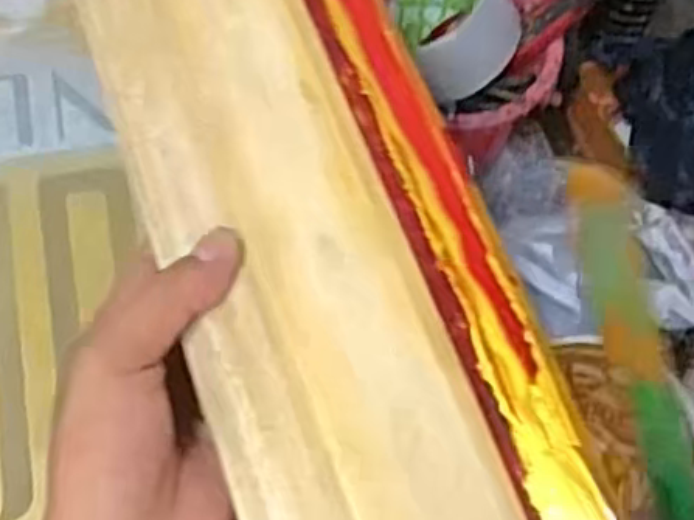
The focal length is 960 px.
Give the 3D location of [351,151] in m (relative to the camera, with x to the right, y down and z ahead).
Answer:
(0.002, -0.040, 0.359)

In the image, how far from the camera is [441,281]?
33.5 cm

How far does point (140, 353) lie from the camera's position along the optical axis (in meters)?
0.33

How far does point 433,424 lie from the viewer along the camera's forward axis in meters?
0.31

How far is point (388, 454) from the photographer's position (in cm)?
31.7

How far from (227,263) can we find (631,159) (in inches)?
19.07

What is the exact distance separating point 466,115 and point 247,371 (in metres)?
0.36

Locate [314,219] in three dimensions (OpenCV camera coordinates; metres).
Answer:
(-0.012, -0.014, 0.354)

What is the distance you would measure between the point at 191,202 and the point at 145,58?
0.07 m

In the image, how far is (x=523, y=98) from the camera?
0.66 m

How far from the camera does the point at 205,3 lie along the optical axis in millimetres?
401

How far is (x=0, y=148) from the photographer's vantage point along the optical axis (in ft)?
1.93

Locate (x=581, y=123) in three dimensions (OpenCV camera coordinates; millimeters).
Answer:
(195, -113, 807)

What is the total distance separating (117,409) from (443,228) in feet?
0.42

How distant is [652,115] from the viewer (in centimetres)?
73.4

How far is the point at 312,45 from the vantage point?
380 millimetres

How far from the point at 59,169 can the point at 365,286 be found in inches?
12.15

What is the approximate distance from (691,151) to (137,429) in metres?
0.54
